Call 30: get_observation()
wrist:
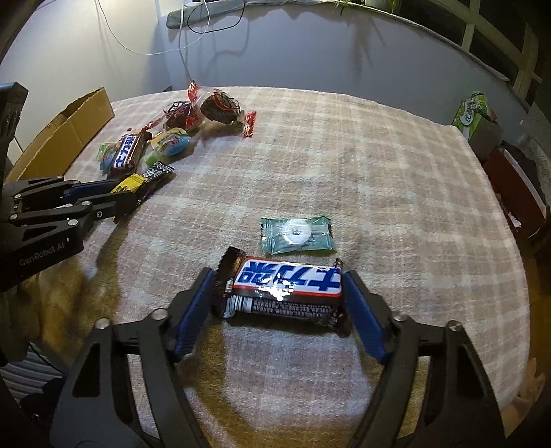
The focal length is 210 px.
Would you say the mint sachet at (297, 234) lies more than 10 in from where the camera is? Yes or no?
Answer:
No.
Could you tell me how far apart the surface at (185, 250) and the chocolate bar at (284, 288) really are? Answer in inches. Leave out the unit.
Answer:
2.9
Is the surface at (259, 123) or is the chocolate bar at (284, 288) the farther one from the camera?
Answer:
surface at (259, 123)
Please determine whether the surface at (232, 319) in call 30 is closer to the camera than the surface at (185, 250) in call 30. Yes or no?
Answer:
Yes.
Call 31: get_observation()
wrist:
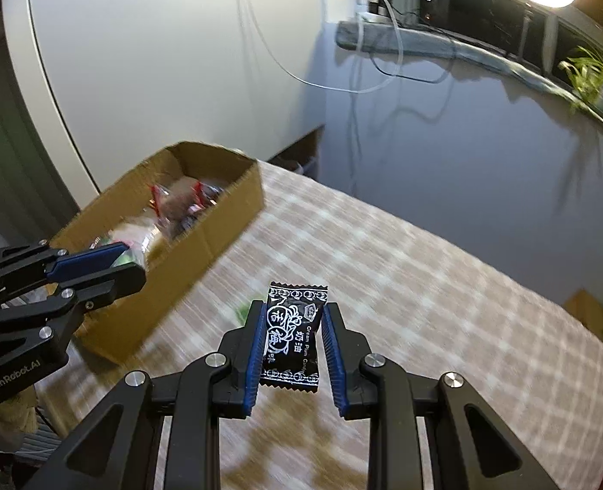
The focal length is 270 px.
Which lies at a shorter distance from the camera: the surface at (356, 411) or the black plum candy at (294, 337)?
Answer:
surface at (356, 411)
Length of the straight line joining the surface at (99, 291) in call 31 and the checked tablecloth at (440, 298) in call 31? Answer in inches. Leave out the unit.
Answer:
10.7
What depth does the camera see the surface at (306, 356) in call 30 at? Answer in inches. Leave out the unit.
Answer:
3.7
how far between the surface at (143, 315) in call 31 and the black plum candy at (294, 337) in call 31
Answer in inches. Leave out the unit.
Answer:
6.2
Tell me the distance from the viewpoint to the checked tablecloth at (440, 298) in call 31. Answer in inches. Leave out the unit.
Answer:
9.1
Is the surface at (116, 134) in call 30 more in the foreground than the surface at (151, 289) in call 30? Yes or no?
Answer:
No.
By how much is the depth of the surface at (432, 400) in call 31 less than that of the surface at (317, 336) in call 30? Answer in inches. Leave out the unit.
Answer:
1.5
